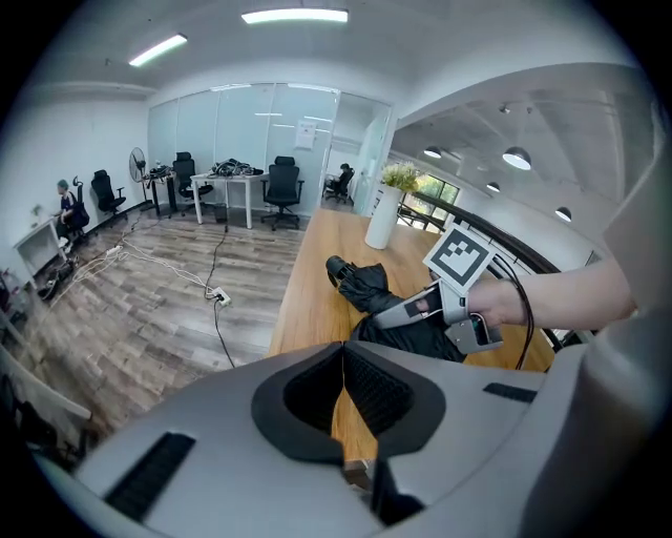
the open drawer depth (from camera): No open drawer in view.
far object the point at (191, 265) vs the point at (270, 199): The point at (270, 199).
